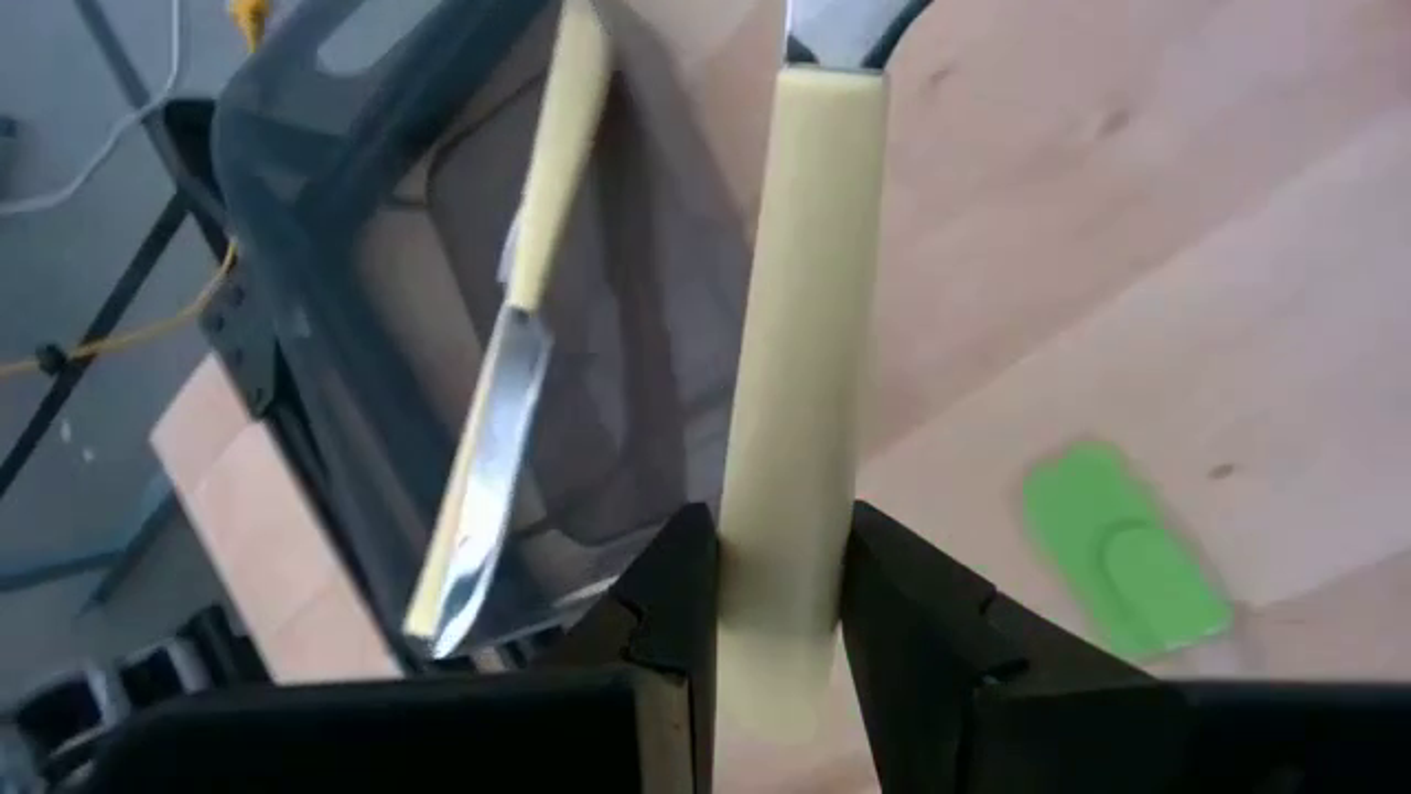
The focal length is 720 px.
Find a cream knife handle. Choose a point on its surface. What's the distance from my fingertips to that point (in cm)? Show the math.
Where the fingertips would meet: at (777, 529), depth ≈ 11.0 cm
Cream knife handle: at (785, 503), depth ≈ 9.1 cm
Forward = object depth - fingertip depth = 9.1 - 11.0 = -1.9 cm
Right of the fingertips ≈ -0.1 cm
Down from the fingertips ≈ -0.6 cm
Distance = √(forward² + right² + down²) = √((-1.9)² + (-0.1)² + (-0.6)²) = 2.0 cm
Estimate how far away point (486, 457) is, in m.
0.218
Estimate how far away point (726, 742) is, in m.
0.267
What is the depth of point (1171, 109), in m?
0.187
